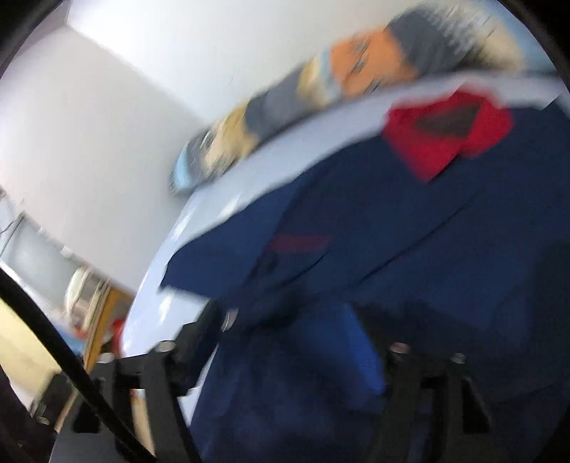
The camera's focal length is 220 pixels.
In camera coordinates, pixel (326,280) has a depth of 20 cm.
In camera coordinates, pixel (145,329) has a depth of 54 cm.
In camera coordinates, pixel (374,222) has a depth of 19 cm.
In camera coordinates, pixel (253,241) has a depth of 33 cm.
In camera coordinates, pixel (308,260) has a depth of 23 cm.
